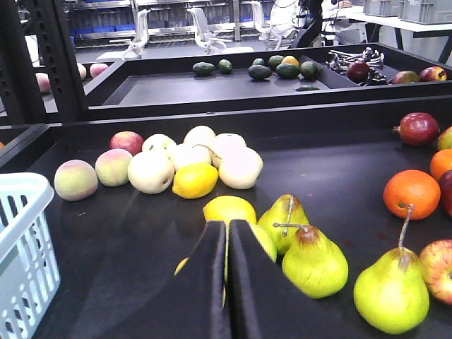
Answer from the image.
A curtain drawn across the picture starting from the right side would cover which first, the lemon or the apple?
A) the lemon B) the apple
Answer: B) the apple
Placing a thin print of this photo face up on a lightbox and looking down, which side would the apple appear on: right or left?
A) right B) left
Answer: A) right
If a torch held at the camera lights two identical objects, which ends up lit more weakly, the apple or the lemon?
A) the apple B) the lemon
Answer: B) the lemon
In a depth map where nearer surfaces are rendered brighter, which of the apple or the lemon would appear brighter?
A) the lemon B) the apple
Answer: B) the apple
